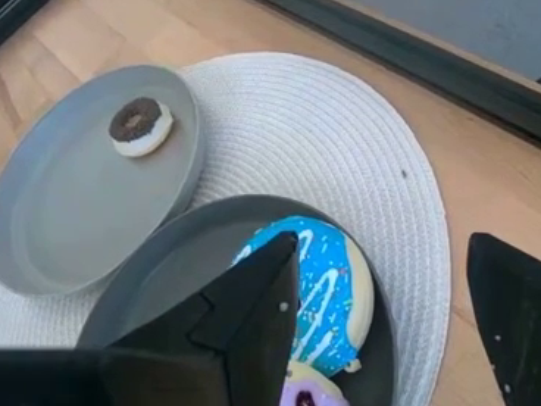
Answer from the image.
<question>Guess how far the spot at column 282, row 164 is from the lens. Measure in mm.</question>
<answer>~312 mm</answer>
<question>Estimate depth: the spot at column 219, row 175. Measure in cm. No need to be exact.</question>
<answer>~33 cm</answer>
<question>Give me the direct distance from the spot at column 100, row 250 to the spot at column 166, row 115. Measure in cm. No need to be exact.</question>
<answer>~11 cm</answer>
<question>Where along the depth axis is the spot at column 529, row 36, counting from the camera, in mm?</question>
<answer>~1165 mm</answer>
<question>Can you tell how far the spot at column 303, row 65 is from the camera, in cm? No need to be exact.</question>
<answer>~34 cm</answer>
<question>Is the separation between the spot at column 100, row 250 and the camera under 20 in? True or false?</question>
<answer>True</answer>
